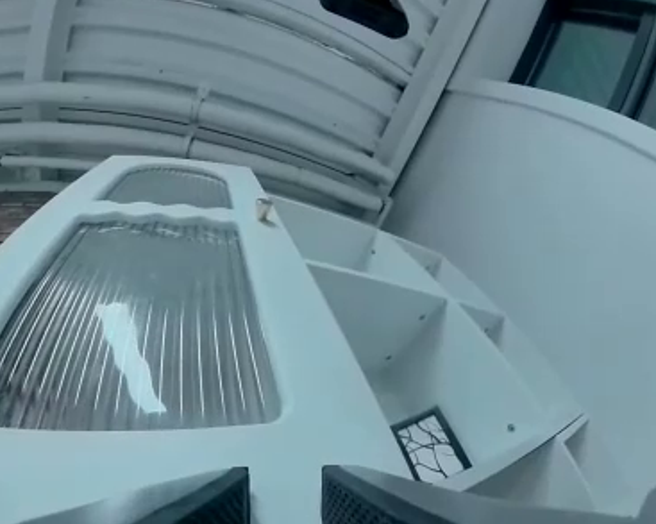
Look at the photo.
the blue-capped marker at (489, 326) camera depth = Not in frame.
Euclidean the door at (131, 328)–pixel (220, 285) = 2.7 in.
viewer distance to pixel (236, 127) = 41.6 in.
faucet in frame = No.
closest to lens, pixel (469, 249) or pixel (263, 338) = Pixel (263, 338).
